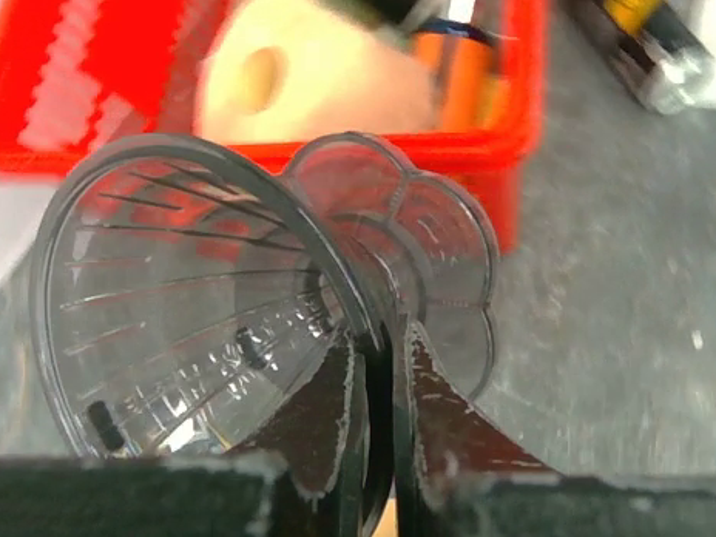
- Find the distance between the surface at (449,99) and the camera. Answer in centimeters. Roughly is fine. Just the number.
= 44
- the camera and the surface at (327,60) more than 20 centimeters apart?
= yes
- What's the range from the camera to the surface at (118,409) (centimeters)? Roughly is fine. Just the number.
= 18
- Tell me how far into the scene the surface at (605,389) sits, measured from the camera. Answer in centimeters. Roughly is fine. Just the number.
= 45
